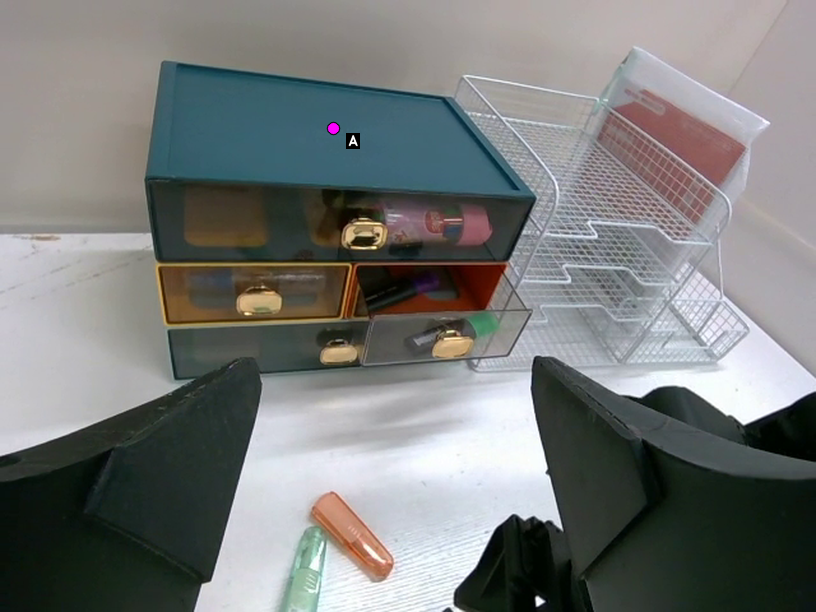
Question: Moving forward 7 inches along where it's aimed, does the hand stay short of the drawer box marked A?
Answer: Yes.

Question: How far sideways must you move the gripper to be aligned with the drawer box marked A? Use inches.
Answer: Left: 2.7 inches.

